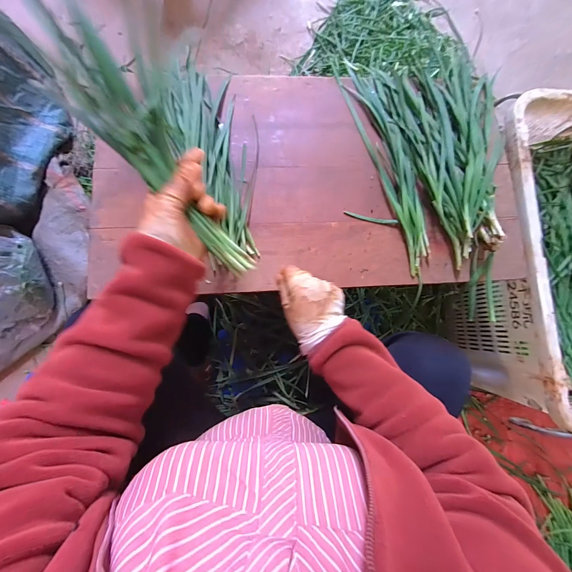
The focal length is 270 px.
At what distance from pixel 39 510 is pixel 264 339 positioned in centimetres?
49.4

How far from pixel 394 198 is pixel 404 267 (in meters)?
0.124

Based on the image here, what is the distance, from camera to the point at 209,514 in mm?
178

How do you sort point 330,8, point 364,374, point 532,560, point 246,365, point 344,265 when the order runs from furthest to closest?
point 330,8 > point 246,365 > point 344,265 > point 364,374 > point 532,560

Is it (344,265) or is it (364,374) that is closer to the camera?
(364,374)

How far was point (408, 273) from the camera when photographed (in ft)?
1.585

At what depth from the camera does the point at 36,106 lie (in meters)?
0.767

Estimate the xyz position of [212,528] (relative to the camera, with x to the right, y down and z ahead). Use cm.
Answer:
(-4.6, 15.2, 17.2)

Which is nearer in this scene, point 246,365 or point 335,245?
point 335,245

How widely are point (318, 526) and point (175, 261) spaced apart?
0.806 feet

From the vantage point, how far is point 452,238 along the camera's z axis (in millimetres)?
482

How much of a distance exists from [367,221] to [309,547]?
447 mm

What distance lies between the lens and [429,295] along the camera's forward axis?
31.08 inches

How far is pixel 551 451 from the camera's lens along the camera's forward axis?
0.760m

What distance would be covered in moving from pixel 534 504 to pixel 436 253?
80.1 centimetres

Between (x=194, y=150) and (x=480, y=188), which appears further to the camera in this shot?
(x=480, y=188)

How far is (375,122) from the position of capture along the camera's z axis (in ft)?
1.705

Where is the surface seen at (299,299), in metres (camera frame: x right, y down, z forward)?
(0.017, 0.017, 0.326)

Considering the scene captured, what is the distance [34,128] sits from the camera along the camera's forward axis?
2.451 ft

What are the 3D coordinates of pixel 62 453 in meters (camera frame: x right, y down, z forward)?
(-0.168, 0.126, 0.206)

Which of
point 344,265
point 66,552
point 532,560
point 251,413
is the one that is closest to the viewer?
point 66,552

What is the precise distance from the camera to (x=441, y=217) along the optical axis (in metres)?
0.470

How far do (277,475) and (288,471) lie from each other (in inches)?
0.39
